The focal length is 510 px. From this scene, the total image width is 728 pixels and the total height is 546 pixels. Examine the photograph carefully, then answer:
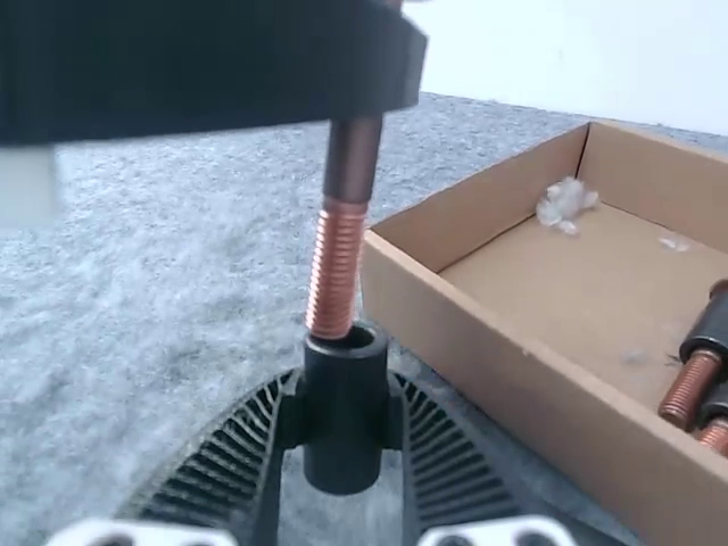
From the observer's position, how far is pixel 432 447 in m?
0.095

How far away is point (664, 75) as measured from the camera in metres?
0.360

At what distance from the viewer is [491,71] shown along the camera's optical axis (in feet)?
1.387

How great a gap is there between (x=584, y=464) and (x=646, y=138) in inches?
6.60

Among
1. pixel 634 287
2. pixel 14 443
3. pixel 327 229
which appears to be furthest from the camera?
pixel 634 287

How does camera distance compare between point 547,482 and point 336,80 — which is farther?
point 547,482

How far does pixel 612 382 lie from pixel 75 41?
6.86 inches

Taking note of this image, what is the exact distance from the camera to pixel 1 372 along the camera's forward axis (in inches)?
7.17

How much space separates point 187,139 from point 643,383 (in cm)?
32.5

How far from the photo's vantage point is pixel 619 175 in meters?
0.252

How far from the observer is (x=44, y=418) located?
16.5cm

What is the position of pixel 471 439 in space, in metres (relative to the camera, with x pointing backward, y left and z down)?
(-0.095, -0.018, 0.031)

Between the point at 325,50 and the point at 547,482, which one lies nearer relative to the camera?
the point at 325,50

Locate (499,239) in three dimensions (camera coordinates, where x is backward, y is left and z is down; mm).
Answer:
(-240, -58, -16)

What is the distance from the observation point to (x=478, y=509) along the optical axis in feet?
0.267

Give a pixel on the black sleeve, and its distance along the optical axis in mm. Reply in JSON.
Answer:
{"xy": [344, 449], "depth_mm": 111}

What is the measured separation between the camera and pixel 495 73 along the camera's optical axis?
1.383ft

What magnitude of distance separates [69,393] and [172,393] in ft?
0.115
